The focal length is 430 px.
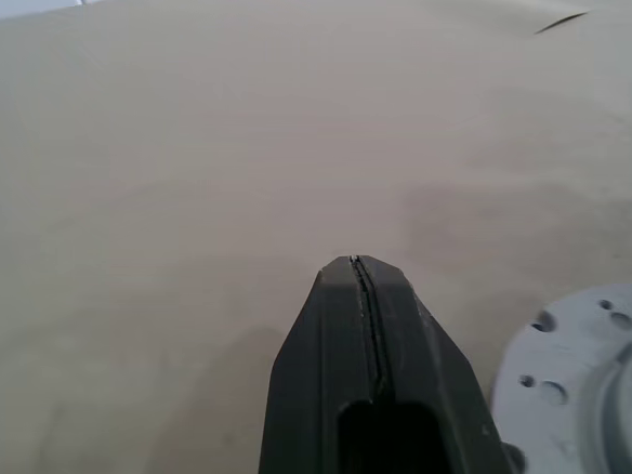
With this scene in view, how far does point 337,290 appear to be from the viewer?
0.247 feet

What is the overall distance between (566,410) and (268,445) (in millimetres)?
71

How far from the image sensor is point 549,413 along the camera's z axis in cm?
9.4

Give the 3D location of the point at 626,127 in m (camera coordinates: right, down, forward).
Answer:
(0.155, -0.055, 0.210)

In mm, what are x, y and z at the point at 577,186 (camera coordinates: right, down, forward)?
(112, -22, 181)

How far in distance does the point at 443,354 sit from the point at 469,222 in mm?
113

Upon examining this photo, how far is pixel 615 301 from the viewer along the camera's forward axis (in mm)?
121

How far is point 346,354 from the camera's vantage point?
62mm

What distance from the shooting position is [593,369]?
100 mm

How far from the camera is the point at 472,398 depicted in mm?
61

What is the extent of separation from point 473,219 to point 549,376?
0.08m

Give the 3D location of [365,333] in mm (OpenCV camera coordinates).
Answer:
(8, 15, 66)

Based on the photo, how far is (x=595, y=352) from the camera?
106 millimetres

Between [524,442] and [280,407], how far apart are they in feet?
0.20

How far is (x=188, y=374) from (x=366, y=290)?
0.232ft

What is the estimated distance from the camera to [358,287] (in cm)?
7.6

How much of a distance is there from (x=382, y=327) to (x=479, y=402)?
0.02 m

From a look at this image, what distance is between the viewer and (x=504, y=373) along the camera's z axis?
10.5 cm
